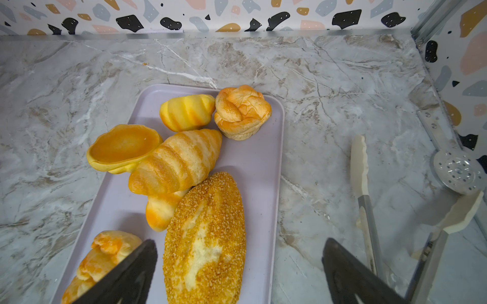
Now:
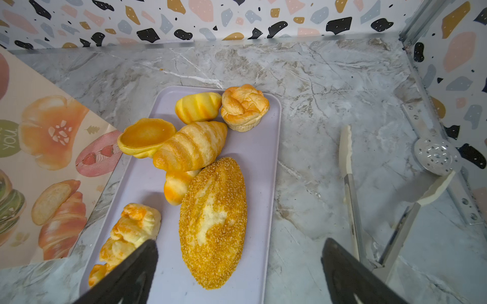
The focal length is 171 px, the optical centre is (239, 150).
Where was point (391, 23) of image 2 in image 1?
[403, 19]
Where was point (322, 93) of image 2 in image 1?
[330, 96]
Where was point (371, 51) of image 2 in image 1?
[382, 49]
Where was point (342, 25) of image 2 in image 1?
[349, 19]
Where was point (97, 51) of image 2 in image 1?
[69, 40]
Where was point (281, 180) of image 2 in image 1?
[284, 199]
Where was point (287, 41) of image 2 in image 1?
[289, 35]
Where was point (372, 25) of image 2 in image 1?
[382, 20]
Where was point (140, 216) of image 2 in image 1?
[115, 250]
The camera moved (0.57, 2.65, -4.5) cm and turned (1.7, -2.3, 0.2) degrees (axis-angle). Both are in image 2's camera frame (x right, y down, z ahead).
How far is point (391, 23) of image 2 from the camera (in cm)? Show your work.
Same point in image 1: (403, 19)
Lens distortion: small, but non-square pixels can throw off triangulation
Estimated depth ≈ 40.9 cm
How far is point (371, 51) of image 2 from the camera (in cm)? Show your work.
Same point in image 1: (382, 49)
Lens distortion: small, but non-square pixels can throw off triangulation
Estimated depth ≈ 38.3 cm
